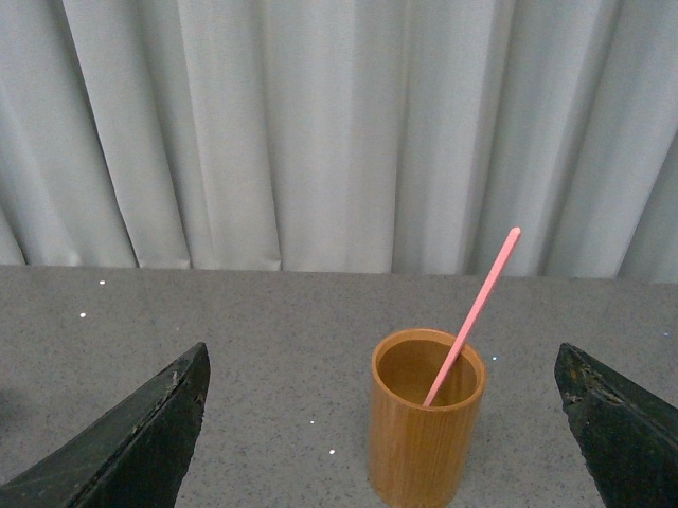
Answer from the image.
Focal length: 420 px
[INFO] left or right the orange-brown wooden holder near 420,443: Right
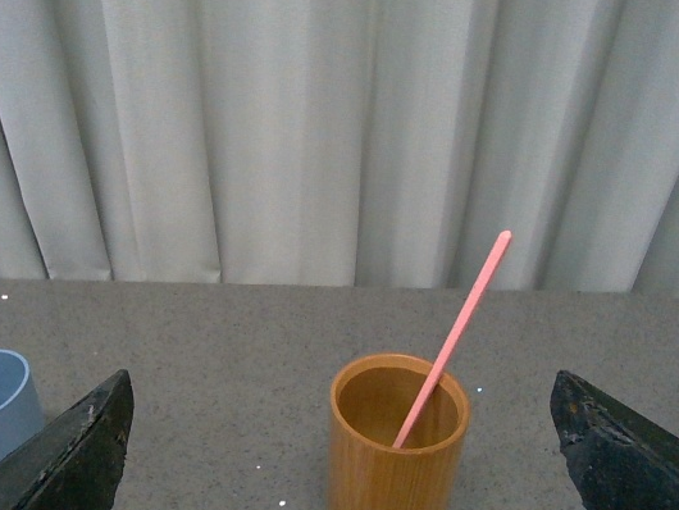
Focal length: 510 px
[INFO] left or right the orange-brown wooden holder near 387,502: Right
